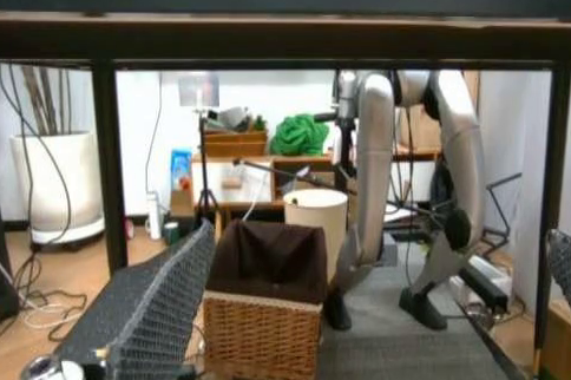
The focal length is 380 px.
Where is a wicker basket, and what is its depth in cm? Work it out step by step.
Pixel: (262, 340)
Edge pixels: (204, 332), (317, 346)
Size in the image = √((317 - 204)² + (346 - 332)²) = 114 px
Physical size ≈ 29.0 cm
Distance = focal length × physical size / size in the image = 380 × 29.0 / 114 = 96.7 cm
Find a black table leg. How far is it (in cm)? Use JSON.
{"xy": [552, 211], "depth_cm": 106.7}
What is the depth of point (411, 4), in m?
0.241
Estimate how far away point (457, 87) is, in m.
1.095
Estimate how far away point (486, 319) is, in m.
1.413
